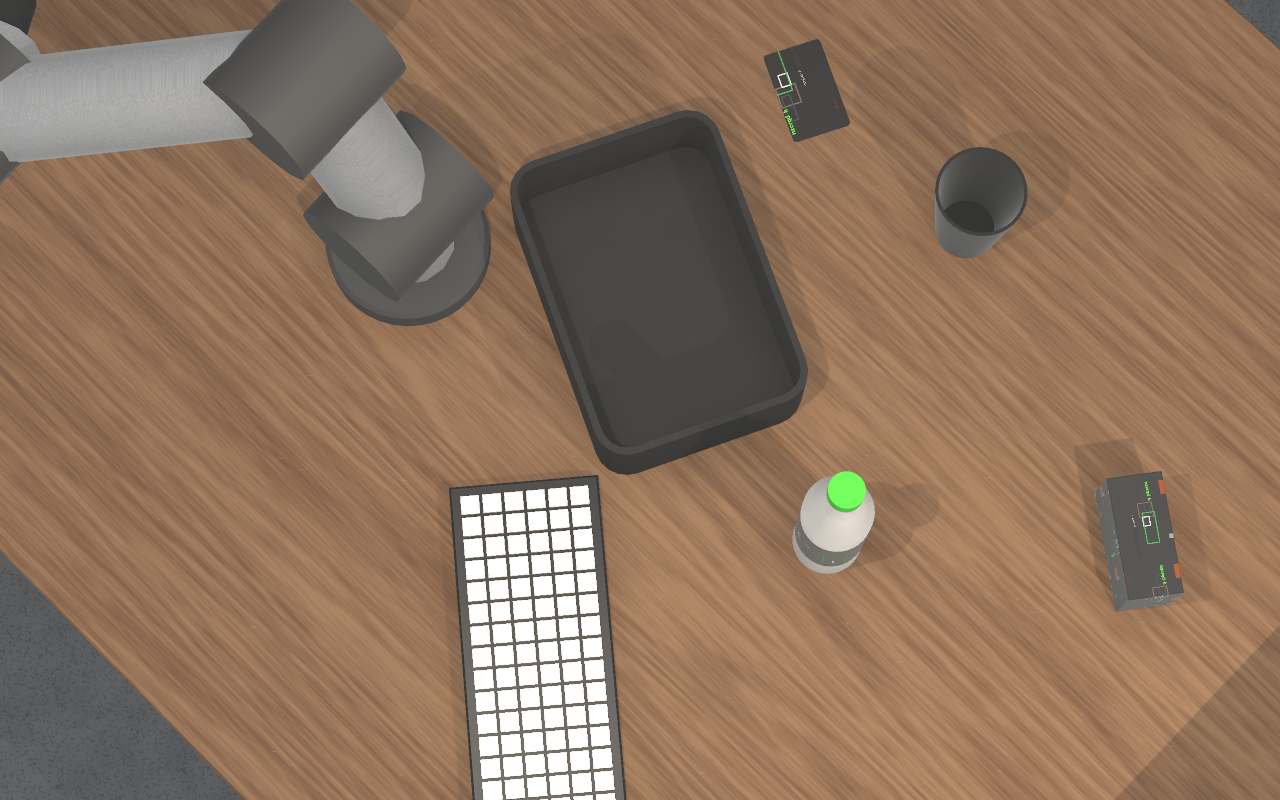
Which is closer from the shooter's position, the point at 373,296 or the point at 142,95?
the point at 142,95

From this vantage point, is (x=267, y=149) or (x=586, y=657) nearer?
(x=267, y=149)

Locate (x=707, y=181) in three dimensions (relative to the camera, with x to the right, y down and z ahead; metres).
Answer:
(0.060, -0.195, 2.582)

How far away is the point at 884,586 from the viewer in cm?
250.7

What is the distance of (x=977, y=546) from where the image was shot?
2.515m

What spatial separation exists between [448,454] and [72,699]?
1009 mm

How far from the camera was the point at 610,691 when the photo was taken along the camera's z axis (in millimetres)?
2472

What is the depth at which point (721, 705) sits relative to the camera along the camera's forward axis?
8.150 ft

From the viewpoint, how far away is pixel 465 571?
98.18 inches

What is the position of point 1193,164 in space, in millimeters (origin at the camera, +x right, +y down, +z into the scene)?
(495, -211, 2591)

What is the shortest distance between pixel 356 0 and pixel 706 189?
0.363 m

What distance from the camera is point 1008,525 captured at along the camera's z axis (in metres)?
2.519

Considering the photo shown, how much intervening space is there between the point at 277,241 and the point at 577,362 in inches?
11.38

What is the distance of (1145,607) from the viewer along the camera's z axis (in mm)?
2503

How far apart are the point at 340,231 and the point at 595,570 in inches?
14.62

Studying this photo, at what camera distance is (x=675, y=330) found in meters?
2.553
